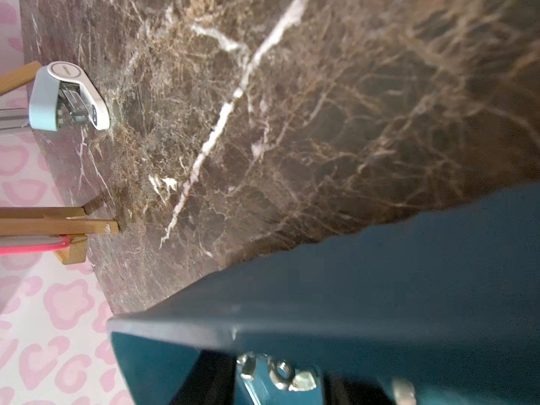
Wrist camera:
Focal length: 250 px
1. Along the gripper's forward direction, how far do the fingertips have left to the wooden easel in cm? Tell me briefly.
About 12.9 cm along the axis.
2. On which side, left or right, of the fingers is the wooden easel? Tell me briefly.
My answer: left.
